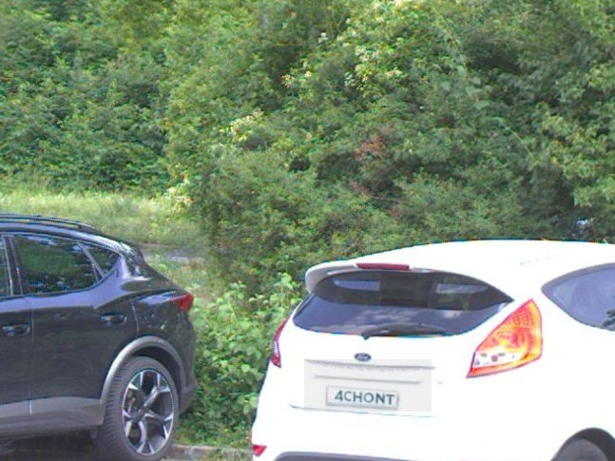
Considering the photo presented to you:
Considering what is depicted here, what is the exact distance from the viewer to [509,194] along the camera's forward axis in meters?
25.1

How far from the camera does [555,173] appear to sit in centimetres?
2518

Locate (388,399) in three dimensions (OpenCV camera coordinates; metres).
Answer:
(0.36, 0.75, 14.67)

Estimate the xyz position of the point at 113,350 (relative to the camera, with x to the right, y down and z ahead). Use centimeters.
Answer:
(-114, 70, 1918)

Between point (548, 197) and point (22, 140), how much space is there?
5389cm

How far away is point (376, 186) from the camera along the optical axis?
85.5 feet

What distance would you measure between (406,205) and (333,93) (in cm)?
117

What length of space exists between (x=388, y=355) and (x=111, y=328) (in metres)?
4.99

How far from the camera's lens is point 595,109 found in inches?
981

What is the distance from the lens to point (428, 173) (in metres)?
25.9

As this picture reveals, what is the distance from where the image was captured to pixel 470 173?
2550 centimetres

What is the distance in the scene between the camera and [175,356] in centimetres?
2019

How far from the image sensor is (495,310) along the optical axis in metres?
14.5

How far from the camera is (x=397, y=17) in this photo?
1021 inches

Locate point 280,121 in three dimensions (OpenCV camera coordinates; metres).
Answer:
(-0.21, -0.88, 26.38)

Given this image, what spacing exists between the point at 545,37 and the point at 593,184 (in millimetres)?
1517

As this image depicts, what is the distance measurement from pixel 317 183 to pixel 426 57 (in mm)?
1356
